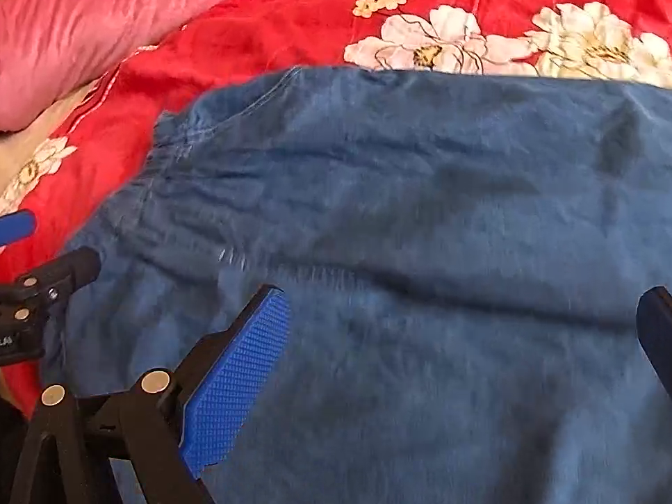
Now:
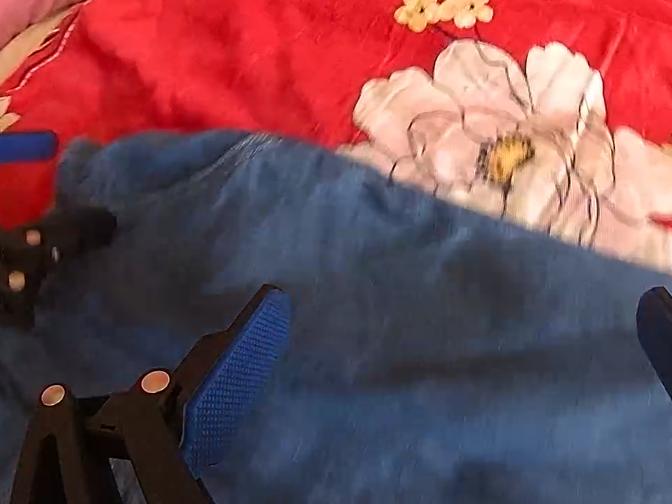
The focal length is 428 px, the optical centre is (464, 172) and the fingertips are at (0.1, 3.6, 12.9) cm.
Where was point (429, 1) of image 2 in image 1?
[370, 1]
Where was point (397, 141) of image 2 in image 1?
[370, 62]
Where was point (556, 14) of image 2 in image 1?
out of view
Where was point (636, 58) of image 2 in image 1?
[492, 1]
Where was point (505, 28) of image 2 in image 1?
[414, 5]
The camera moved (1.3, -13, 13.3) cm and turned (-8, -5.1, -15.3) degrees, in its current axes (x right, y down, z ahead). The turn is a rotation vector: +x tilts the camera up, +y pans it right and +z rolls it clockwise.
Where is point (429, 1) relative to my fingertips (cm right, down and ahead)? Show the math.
Same point in image 1: (370, 1)
Lens distortion: too large to triangulate
Estimated depth ≈ 20.7 cm
Right of the camera ≈ -1.8 cm
Down from the camera ≈ -8.8 cm
Offset = (right, down, depth) - fingertips = (-1.8, -8.8, 20.7) - (0.1, 3.6, 12.9) = (-1.9, -12.4, 7.8) cm
Between the fingers? no
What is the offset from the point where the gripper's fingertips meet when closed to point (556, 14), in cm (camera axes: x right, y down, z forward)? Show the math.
Same point in image 1: out of view, so can't triangulate
Estimated depth ≈ 21.5 cm
Right of the camera ≈ 4.9 cm
Down from the camera ≈ -8.5 cm
Offset = (right, down, depth) - fingertips = (4.9, -8.5, 21.5) - (0.1, 3.6, 12.9) = (4.8, -12.1, 8.6) cm
Between the fingers? no
